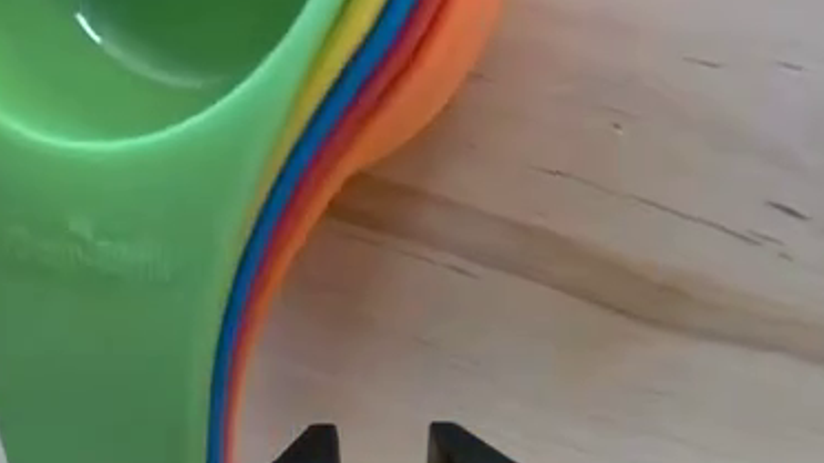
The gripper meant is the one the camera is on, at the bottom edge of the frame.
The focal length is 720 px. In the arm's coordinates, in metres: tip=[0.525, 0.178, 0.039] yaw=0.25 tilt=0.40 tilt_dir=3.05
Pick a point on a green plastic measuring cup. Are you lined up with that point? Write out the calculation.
Green plastic measuring cup: at (109, 47)
Going straight down, the gripper lands at: (445, 384)
Gap right in the picture: about -0.049 m
Gap up in the picture: about 0.061 m
Picture right, in the arm's axes = (cos(yaw), sin(yaw)) = (cos(0.25), sin(0.25)) = (0.969, 0.247)
Picture up, in the arm's axes = (-sin(yaw), cos(yaw)) = (-0.247, 0.969)
Move = gap right * picture right + gap up * picture up = -0.049 * (0.969, 0.247) + 0.061 * (-0.247, 0.969) = (-0.063, 0.047) m
New position = tip + move = (0.525, 0.178) + (-0.063, 0.047) = (0.462, 0.225) m
Distance to move = sqrt((-0.063)^2 + 0.047^2) = 0.079 m
Lined up (within 0.02 m)? 0.079 >= 0.02, so no
